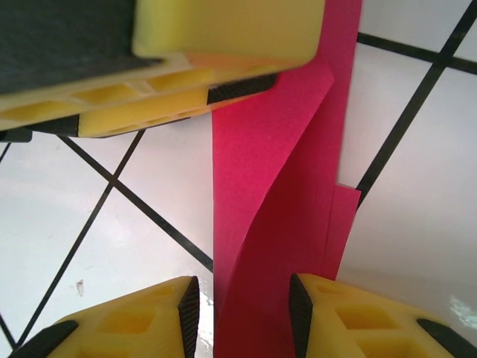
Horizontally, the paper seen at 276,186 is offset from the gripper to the right.
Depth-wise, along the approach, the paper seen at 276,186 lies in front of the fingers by 2.1 centimeters.
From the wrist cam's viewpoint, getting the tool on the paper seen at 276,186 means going up.
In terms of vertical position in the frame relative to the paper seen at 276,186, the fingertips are further down.
